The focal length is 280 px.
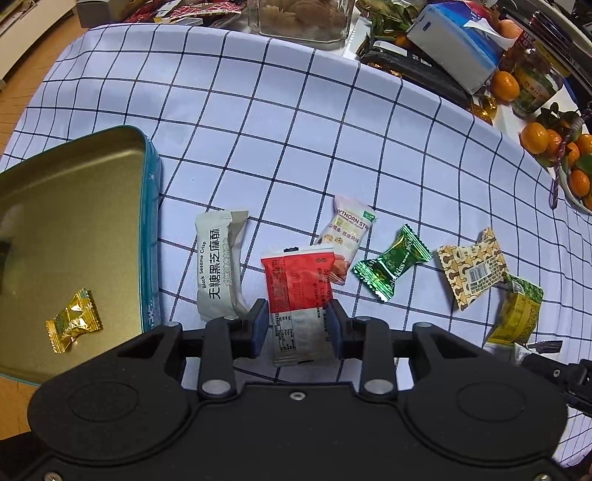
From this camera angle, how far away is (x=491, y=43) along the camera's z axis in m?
0.197

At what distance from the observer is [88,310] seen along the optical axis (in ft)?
0.525

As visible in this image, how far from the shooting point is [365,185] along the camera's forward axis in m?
0.218

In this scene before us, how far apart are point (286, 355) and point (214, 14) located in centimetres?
34.9

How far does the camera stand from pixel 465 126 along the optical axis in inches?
8.56

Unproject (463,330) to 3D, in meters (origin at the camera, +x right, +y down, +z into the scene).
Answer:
(0.134, 0.073, 0.188)

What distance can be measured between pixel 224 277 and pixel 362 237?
0.322 feet

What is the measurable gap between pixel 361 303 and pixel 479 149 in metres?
0.198

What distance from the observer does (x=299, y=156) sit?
0.221 metres

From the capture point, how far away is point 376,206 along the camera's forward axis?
0.701 ft

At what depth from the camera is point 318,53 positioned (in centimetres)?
20.0

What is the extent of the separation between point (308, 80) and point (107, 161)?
7.85 inches

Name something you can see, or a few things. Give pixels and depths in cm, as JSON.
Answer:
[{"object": "hawthorn stick packet", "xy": [348, 237], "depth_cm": 19.0}, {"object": "patterned tan packet", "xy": [472, 266], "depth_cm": 18.5}, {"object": "red-and-white packet", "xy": [298, 296], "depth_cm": 17.3}, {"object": "grey sesame crisp bar", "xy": [217, 266], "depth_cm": 16.9}, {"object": "checked tablecloth", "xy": [333, 122], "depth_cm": 22.5}, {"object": "open gold tin", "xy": [67, 229], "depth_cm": 18.4}]

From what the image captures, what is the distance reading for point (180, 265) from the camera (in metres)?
0.188

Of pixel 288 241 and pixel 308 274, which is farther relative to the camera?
pixel 288 241

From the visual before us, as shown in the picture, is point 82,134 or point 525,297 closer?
point 525,297

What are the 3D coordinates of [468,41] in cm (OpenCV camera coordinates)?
(17.6, -20.7, 19.0)

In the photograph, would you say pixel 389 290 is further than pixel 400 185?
No
